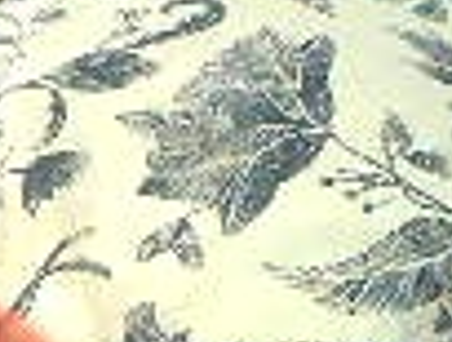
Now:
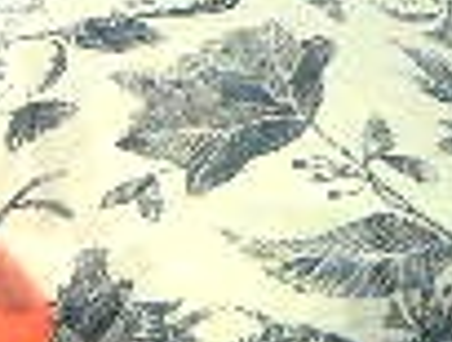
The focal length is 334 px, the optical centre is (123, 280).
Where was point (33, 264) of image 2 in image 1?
[79, 330]
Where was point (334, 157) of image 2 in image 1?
[360, 168]
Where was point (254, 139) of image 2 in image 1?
[278, 163]
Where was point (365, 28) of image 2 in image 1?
[357, 19]
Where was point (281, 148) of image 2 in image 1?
[306, 168]
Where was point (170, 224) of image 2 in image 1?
[213, 267]
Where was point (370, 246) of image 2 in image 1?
[411, 254]
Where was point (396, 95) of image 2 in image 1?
[403, 86]
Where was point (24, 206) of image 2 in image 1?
[58, 271]
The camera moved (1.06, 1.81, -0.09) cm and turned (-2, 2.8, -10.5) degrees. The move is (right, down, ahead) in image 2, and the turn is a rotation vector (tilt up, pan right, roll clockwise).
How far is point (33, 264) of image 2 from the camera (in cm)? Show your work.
Match in image 1: (79, 330)
Lens distortion: small
Corrected for the turn = (79, 330) rotated by (2, -2.8, 10.5) degrees = (55, 308)
Disparity in y = 308 - 264 = 44 px
Pixels from centre = 308 - 280 = 28 px
Depth = (focal length * move down - pixels from centre * move ahead) / disparity = (334 * 1.81 - 28 * (-0.09)) / 44 = (604.54 - (-2.52)) / 44 = 607.06 / 44 = 13.8 cm
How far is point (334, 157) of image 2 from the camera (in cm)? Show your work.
Match in image 1: (360, 168)
Lens distortion: too large to triangulate
Estimated depth ≈ 11.7 cm
